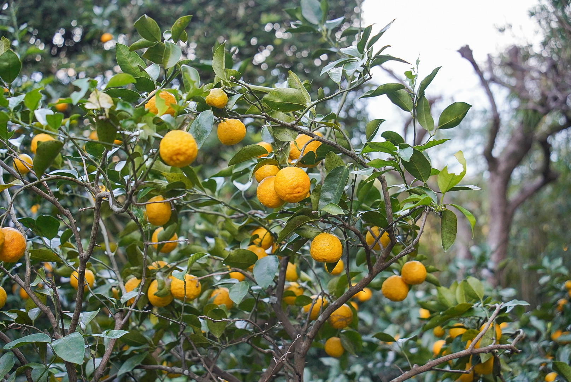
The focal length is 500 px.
Find the real distance, not the image one, between the ripe yellow citrus fruit located at [178, 148] and the point at [250, 302]. Tell me briefly. About 50.4 cm, straight-line.
Which is further into the scene, the point at [296, 182] or the point at [250, 302]? Tell me briefly. The point at [250, 302], by depth.
Which sits in front relative to the camera, the point at [318, 237] or the ripe yellow citrus fruit located at [178, 148]? Tell me briefly. The ripe yellow citrus fruit located at [178, 148] is nearer the lens.
Would you say the point at [145, 36] sits under 190 cm away from the camera? True or false? true
Measure the straight-line distance from the point at [296, 182] to the point at [145, 36]. Tell me briefly. I'd say 37.6 cm.
